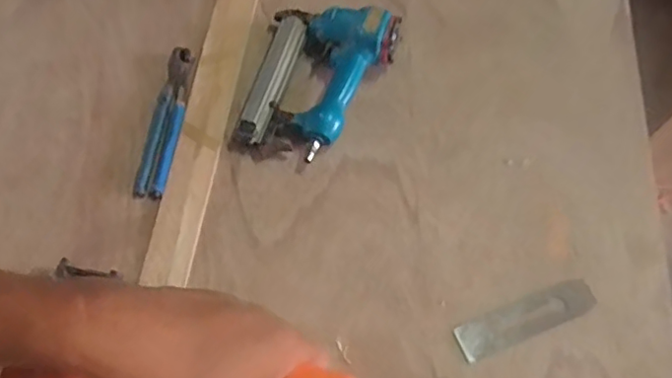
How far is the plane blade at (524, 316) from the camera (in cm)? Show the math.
Edge pixels: (458, 347), (590, 290)
Actual size across the line of sight ≈ 16.7 cm
Size in pixels = √((590 − 458)² + (347 − 290)²) = 144 px
Focal length ≈ 570 px
Distance = focal length × actual size ÷ size in pixels = 570 × 16.7 ÷ 144 = 66.1 cm
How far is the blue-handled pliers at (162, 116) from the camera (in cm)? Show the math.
Edge pixels: (186, 47), (146, 197)
Actual size across the line of sight ≈ 20.5 cm
Size in pixels = √((186 − 146)² + (197 − 47)²) = 155 px
Distance = focal length × actual size ÷ size in pixels = 570 × 20.5 ÷ 155 = 75.4 cm
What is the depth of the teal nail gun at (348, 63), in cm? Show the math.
Edge pixels: (364, 6), (308, 163)
Actual size across the line of sight ≈ 21.7 cm
Size in pixels = √((364 − 308)² + (163 − 6)²) = 167 px
Distance = focal length × actual size ÷ size in pixels = 570 × 21.7 ÷ 167 = 74.1 cm
